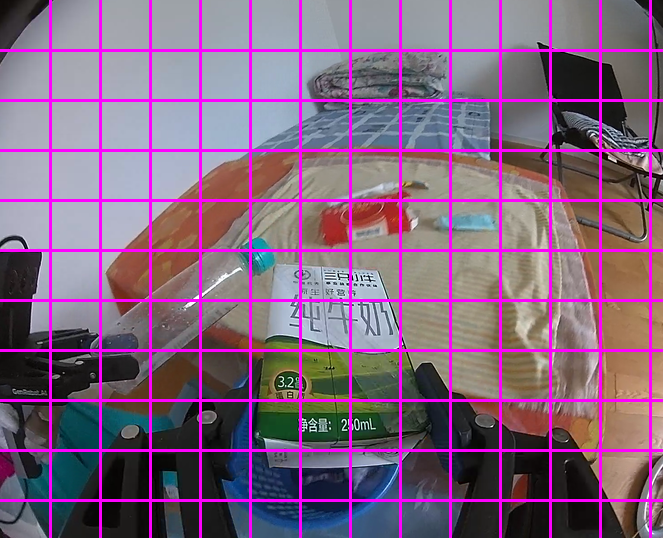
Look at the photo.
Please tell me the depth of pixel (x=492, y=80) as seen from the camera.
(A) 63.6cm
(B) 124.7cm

B

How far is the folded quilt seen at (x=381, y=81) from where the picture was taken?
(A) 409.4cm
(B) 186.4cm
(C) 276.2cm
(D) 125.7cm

D

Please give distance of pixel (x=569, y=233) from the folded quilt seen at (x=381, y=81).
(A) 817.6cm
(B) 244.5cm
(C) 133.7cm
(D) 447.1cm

C

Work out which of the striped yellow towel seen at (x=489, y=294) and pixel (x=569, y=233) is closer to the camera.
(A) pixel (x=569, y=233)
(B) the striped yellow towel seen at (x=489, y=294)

B

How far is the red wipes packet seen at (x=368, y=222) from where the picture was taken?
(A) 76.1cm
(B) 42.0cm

B

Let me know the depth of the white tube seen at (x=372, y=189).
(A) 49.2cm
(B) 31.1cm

A

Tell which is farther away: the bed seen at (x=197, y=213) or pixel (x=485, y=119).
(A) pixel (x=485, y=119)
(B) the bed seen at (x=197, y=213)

A

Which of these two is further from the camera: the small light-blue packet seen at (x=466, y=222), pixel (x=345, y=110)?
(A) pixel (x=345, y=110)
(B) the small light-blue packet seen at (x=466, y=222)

A

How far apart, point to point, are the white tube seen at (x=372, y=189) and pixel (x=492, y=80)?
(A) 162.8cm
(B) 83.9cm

A

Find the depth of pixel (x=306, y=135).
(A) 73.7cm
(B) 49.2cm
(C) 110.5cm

C

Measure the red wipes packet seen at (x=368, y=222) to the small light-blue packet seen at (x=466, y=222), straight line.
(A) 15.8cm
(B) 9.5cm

A

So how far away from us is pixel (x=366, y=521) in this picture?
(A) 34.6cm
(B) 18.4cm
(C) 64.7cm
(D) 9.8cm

A

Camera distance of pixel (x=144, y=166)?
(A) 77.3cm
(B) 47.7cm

A

